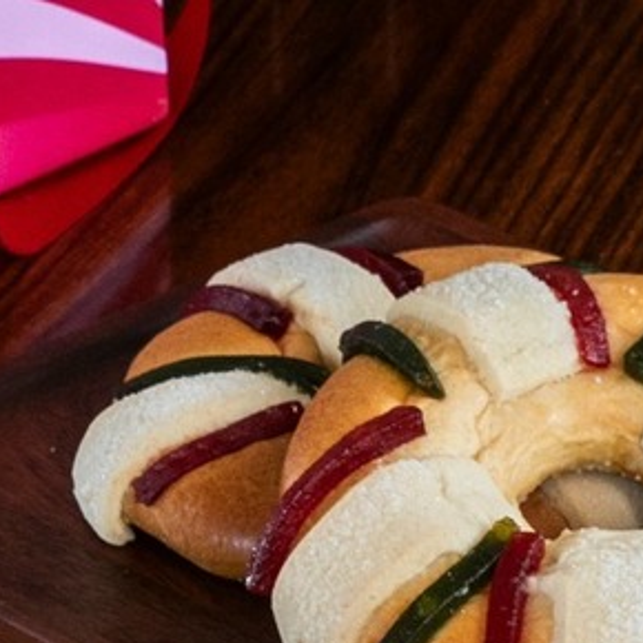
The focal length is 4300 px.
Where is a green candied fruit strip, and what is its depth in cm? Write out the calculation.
Location: (231, 362)
Edge pixels: (116, 391), (327, 371)
Size in the image = √((327 - 116)² + (391 - 371)²) = 212 px
Physical size ≈ 4.3 cm
Depth = focal length · physical size / size in the image = 4300 · 4.3 / 212 = 87.2 cm
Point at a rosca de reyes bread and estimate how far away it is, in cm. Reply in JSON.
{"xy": [613, 595], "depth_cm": 78.9}
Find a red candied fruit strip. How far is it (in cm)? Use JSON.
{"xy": [506, 637], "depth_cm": 79.1}
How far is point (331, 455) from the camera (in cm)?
81.8
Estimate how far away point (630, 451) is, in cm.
85.2
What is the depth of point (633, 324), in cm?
85.3
